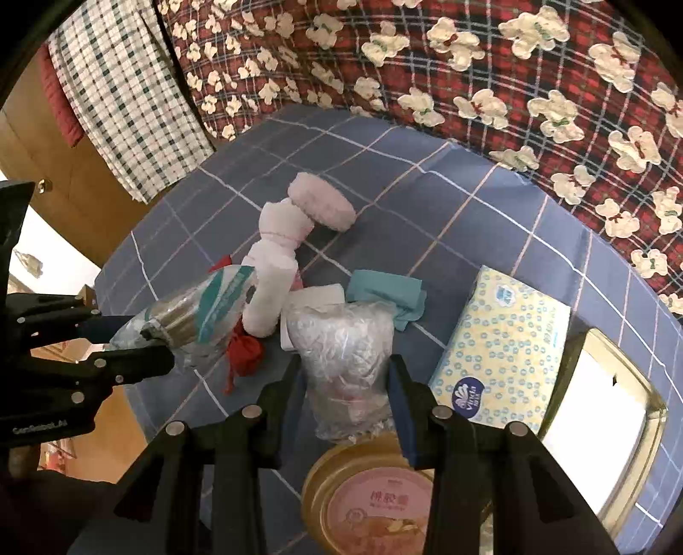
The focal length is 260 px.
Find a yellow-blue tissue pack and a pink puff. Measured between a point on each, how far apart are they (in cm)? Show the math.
Yellow-blue tissue pack: pixel (496, 372), depth ≈ 15.0 cm
Pink puff: pixel (311, 193), depth ≈ 23.4 cm
Gap in the image plane ≈ 19.9 cm
Depth gap = 23.4 − 15.0 = 8.4 cm
Total distance = √(gap in the image plane² + depth gap²) = √(19.9² + 8.4²) = 21.6 cm
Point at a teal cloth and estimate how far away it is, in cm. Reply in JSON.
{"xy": [404, 291], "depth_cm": 22.5}
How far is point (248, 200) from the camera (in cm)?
33.4
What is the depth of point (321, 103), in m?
0.45
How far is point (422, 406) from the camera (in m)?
0.08
